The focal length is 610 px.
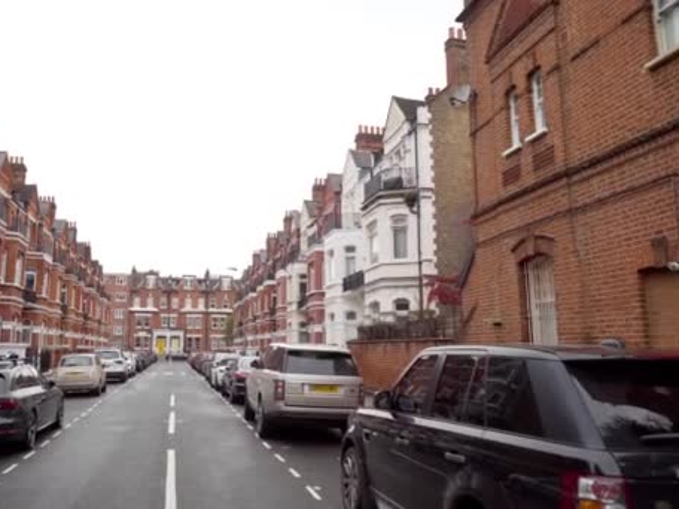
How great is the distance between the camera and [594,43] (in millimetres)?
9492

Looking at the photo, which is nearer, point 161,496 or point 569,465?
point 569,465

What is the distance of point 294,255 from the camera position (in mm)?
49079

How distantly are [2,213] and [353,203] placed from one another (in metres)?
19.1

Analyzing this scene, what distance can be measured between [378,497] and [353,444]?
96cm

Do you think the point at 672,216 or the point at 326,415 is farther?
the point at 326,415

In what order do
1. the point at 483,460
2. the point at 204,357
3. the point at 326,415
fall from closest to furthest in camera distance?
the point at 483,460, the point at 326,415, the point at 204,357

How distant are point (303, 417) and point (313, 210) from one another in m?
35.2

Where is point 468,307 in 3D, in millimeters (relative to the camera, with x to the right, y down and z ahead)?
(2808, 1157, 13372)

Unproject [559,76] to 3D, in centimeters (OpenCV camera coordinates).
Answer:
(370, -300, 1037)

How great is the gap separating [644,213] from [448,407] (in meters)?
5.18

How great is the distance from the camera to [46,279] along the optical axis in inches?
1767

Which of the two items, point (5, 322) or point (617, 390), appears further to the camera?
point (5, 322)

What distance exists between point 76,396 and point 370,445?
21014 millimetres

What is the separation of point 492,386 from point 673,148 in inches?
208

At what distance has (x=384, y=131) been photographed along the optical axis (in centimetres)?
3000

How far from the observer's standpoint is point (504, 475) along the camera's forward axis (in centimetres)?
359

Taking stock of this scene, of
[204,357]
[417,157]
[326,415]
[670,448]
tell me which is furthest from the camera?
[204,357]

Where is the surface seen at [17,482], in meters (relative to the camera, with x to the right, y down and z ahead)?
(-4.32, 3.06, 7.95)

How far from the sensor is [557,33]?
10.4 metres

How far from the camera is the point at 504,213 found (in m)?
12.0

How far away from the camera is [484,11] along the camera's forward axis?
13.6 meters

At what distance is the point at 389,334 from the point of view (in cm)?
1903
